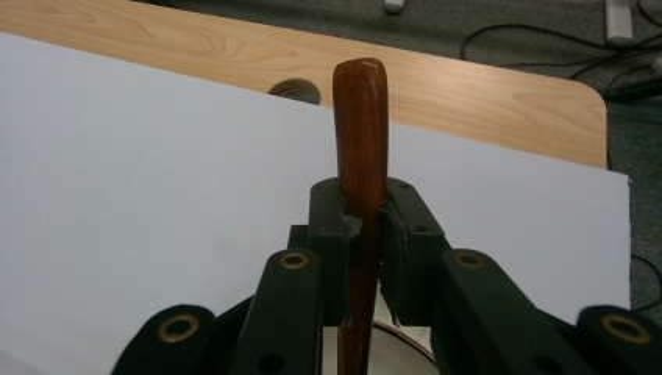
Comparing the surface at (x=341, y=219) with the surface at (x=121, y=67), the object at greater depth is the surface at (x=121, y=67).
The estimated depth of the surface at (x=238, y=185) from the camera is 24.2 cm.
Of the surface at (x=606, y=86) and the surface at (x=397, y=52), the one with the larger depth is the surface at (x=606, y=86).
The surface at (x=364, y=283) sits 9.3 cm from the camera.
In this image, the depth of the surface at (x=52, y=169) is roughly 26.0 cm.
Measured point to point, the surface at (x=121, y=67) and the surface at (x=364, y=283) are 32.2 cm apart.
